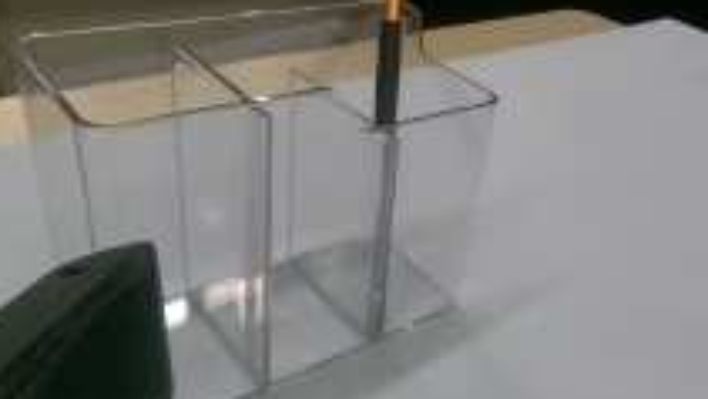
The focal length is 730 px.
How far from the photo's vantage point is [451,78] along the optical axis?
245mm

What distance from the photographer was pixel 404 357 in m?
0.252

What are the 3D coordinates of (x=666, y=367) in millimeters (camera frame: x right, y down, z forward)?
(114, 61, 254)

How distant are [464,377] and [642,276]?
107 mm

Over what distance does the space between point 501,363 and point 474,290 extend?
4.2 centimetres

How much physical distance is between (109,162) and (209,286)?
47 millimetres

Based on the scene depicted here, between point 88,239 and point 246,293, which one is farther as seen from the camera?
point 246,293

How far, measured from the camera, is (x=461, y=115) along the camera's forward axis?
223 millimetres

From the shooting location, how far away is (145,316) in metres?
0.088

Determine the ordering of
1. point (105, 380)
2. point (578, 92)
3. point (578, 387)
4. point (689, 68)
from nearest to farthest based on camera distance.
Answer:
point (105, 380) < point (578, 387) < point (578, 92) < point (689, 68)

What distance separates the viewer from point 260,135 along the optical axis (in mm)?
183

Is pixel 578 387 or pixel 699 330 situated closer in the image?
pixel 578 387

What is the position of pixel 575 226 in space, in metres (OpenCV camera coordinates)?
(0.104, 0.013, 0.334)

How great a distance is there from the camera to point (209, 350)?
21.0 cm

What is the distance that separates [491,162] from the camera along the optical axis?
0.382m

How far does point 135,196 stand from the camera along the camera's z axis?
6.84 inches

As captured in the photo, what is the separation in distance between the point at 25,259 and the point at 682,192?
309mm

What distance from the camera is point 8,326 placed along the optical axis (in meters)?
0.073

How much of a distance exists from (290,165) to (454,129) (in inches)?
2.27

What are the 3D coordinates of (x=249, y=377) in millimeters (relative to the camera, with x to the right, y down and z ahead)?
(-31, 55, 227)

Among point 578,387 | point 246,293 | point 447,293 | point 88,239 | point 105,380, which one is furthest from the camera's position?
point 447,293

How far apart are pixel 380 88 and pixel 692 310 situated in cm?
15.8

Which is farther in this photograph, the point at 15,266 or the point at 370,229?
the point at 15,266
